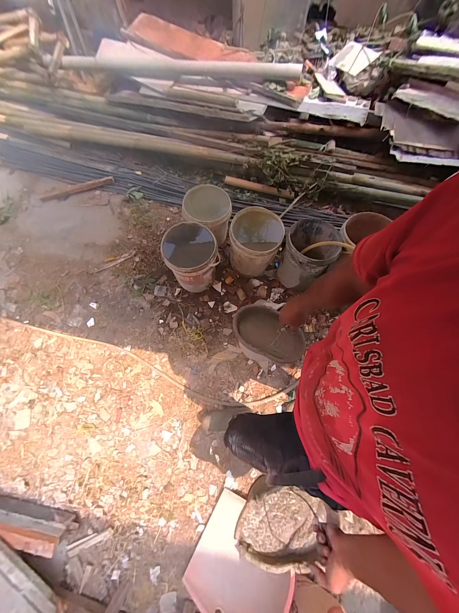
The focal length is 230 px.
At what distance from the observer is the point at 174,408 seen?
1299mm

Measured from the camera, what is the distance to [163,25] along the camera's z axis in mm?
1794

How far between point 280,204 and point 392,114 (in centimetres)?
112.5

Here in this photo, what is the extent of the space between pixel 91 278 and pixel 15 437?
3.167 ft

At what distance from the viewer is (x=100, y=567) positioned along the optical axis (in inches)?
40.53

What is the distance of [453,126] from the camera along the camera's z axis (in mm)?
1718

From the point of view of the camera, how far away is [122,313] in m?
1.48

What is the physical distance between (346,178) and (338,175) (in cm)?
6.5

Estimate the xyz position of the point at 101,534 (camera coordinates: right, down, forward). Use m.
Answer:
(-0.593, 1.058, 1.069)

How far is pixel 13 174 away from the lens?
1.87 metres

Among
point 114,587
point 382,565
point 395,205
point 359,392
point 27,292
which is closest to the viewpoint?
point 359,392

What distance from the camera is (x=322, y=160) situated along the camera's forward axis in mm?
1704

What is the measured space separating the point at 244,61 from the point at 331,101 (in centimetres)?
79.4

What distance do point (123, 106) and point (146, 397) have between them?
2.28 m

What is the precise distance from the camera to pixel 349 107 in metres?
1.95

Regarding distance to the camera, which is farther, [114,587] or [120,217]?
[120,217]

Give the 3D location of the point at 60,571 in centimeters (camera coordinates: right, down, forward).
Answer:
(-75.2, 117.5, 102.1)

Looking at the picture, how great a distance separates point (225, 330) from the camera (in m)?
1.46

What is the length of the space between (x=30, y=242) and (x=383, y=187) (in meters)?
2.62

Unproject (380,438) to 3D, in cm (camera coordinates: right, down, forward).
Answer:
(16.2, 14.2, 24.7)

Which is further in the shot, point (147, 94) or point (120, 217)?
point (147, 94)

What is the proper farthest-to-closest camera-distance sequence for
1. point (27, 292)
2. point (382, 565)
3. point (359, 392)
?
point (27, 292), point (382, 565), point (359, 392)
